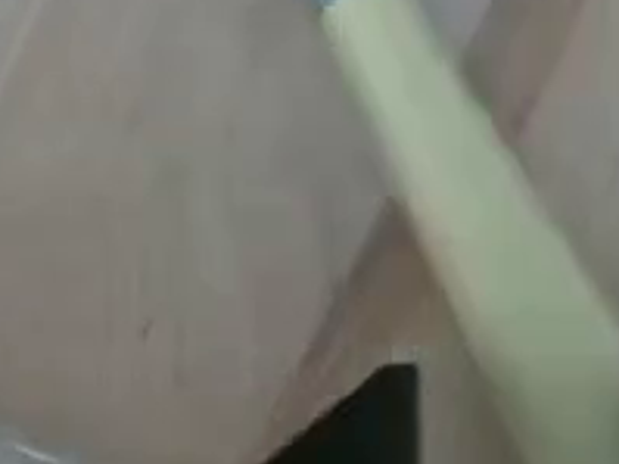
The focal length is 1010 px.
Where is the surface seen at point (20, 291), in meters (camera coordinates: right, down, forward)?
(-0.027, 0.006, 0.099)

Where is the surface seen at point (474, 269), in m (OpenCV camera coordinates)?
(0.015, 0.003, 0.088)

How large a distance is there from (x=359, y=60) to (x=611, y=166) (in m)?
0.024

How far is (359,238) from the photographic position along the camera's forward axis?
90mm

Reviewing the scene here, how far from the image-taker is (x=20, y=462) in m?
0.101

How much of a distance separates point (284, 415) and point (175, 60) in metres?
0.034

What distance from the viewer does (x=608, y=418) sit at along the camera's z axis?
0.088 metres

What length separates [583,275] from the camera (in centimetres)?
8.6

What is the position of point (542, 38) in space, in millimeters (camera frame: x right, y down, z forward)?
(20, -17, 85)

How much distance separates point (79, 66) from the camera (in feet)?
0.315

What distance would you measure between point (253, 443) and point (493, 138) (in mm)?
35

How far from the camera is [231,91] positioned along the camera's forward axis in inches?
3.61

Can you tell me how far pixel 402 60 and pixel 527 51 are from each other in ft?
0.035

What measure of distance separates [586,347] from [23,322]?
0.052 m

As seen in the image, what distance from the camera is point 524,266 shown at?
0.087 metres

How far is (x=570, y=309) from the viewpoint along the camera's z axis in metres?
0.087

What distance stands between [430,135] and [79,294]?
1.42 inches

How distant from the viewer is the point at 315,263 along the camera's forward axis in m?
0.091
